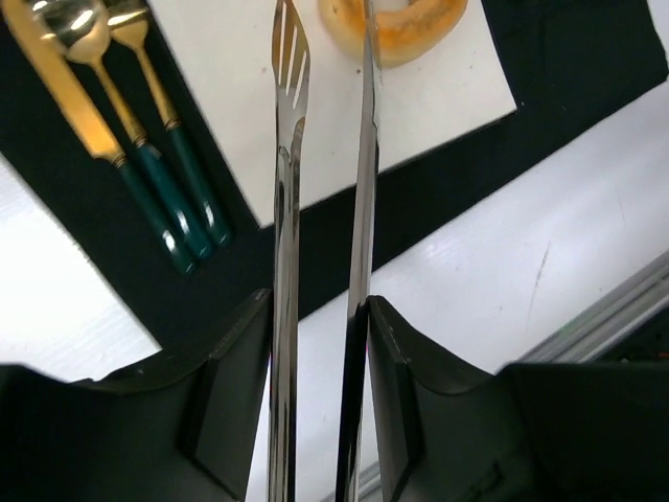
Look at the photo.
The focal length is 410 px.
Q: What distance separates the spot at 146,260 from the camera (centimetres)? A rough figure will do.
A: 28 cm.
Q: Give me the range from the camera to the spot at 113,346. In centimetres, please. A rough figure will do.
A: Around 29 cm.
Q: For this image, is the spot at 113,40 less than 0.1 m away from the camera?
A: No
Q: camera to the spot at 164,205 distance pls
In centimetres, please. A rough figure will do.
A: Estimated at 27 cm.
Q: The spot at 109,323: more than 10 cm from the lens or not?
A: Yes
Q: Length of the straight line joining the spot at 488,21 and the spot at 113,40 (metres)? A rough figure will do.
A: 0.26 m
